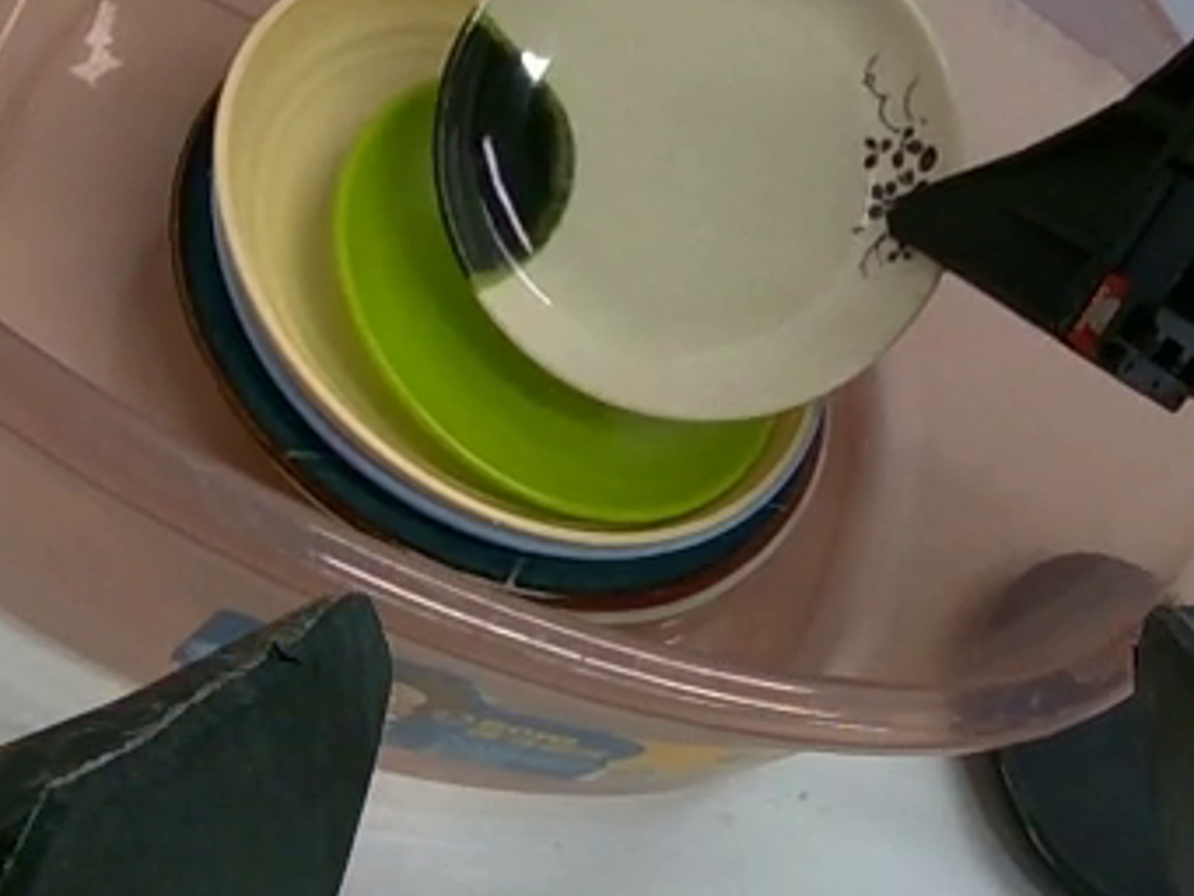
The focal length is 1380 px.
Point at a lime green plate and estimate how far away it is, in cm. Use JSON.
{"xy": [463, 309], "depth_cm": 38.8}
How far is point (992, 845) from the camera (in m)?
0.480
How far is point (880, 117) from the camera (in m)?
0.402
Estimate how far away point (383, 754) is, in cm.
34.3
